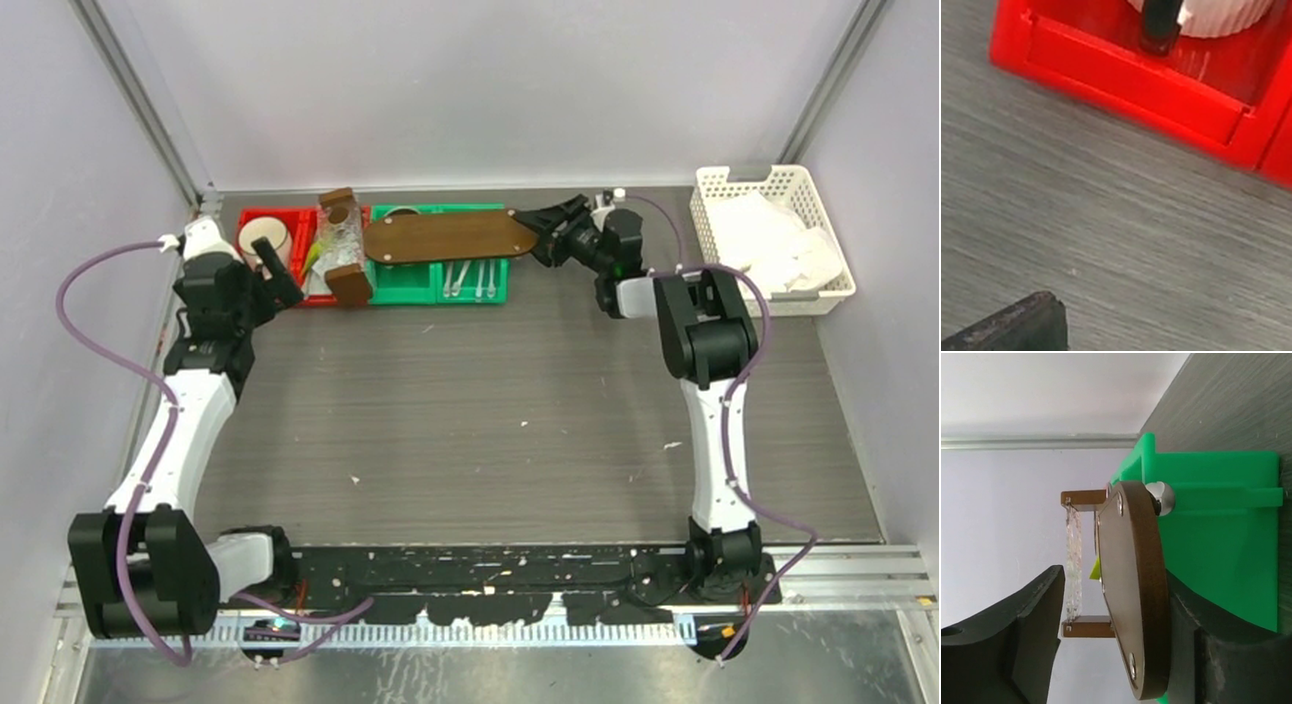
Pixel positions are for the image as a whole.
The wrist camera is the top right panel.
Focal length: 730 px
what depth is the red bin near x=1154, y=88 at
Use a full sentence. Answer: The red bin near x=1154, y=88 sits 310 millimetres from the camera.
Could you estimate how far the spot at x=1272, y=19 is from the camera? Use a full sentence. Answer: Along the camera's viewing axis, the spot at x=1272, y=19 is 354 millimetres out.
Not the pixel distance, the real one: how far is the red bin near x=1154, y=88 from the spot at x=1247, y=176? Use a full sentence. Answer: As the crow flies, the red bin near x=1154, y=88 to the spot at x=1247, y=176 is 67 millimetres.
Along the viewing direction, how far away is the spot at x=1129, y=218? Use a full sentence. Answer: The spot at x=1129, y=218 sits 336 millimetres from the camera.
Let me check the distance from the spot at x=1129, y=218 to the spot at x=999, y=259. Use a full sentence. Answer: The distance from the spot at x=1129, y=218 to the spot at x=999, y=259 is 57 millimetres.
